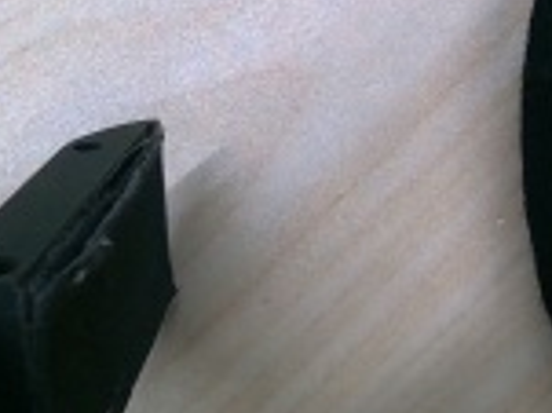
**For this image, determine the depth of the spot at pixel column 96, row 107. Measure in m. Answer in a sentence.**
From the lens, the spot at pixel column 96, row 107 is about 0.115 meters away.

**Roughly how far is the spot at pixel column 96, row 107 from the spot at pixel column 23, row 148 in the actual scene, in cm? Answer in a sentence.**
Between the spot at pixel column 96, row 107 and the spot at pixel column 23, row 148, the distance is 1.2 centimeters.

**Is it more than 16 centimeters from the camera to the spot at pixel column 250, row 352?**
no

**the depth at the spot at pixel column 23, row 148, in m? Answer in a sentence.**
From the viewpoint of this photo, the spot at pixel column 23, row 148 is 0.116 meters away.

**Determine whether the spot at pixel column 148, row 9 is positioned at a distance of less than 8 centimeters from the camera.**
no

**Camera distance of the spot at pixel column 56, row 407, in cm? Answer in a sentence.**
The spot at pixel column 56, row 407 lies at roughly 7.2 centimeters from the camera.

